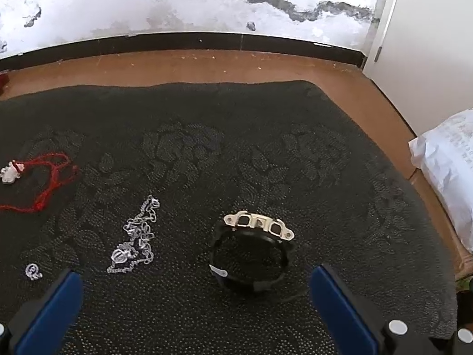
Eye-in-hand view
1. Is the watch small enough across to fit a 3 cm opening?
no
